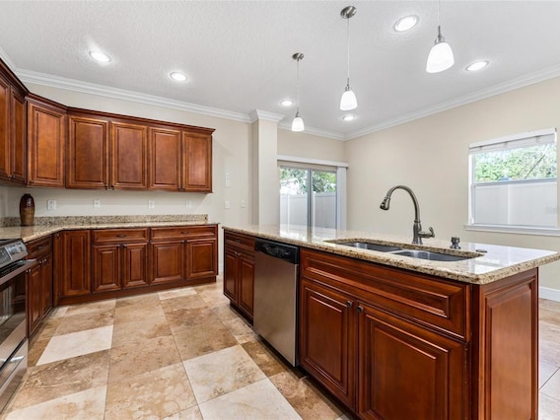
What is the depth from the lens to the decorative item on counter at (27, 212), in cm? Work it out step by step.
Edges: (27, 193), (27, 226)
Real size across the line of sight ≈ 37.6 cm
Size in pixels = 226 - 193 = 33 px
Focal length ≈ 270 px
Depth = focal length × real size / size in pixels = 270 × 37.6 / 33 = 307.6 cm
